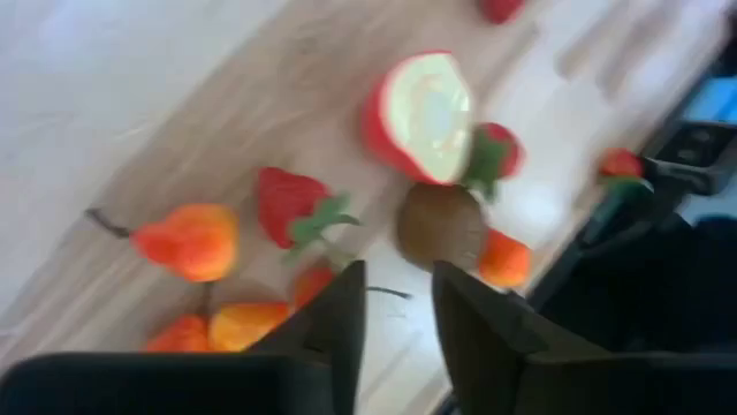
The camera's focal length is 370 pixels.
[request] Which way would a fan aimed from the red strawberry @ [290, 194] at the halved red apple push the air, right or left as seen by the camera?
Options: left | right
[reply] right
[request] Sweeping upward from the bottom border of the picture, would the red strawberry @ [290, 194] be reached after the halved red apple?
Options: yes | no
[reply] no
